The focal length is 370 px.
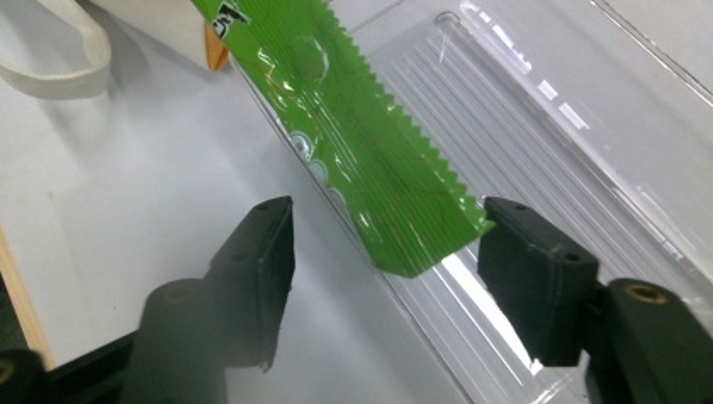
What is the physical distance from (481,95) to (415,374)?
17.9 cm

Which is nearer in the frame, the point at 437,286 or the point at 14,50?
the point at 437,286

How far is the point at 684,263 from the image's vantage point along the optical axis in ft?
0.690

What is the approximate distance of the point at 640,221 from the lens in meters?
0.218

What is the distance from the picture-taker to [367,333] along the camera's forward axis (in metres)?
0.209

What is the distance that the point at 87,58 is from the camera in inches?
10.81

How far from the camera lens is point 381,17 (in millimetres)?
267

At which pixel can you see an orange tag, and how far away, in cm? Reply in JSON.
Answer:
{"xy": [214, 53], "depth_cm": 23.3}

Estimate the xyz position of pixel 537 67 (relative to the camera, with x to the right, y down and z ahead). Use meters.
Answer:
(0.123, -0.092, 0.249)

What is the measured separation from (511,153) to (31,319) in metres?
0.317

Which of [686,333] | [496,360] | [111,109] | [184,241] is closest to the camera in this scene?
[686,333]

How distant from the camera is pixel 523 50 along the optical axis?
0.253m

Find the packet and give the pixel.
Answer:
[353, 126]

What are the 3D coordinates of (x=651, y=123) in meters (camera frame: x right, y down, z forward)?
(0.187, -0.050, 0.233)

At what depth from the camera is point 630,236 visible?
0.216 metres

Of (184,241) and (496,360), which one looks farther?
(184,241)

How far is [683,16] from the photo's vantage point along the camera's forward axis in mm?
249

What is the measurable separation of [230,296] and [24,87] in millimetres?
230

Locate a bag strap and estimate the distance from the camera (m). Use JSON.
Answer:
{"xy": [55, 85], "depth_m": 0.213}

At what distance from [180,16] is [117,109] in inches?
3.60

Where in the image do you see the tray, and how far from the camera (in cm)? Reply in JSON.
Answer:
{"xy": [538, 107], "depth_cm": 24.1}
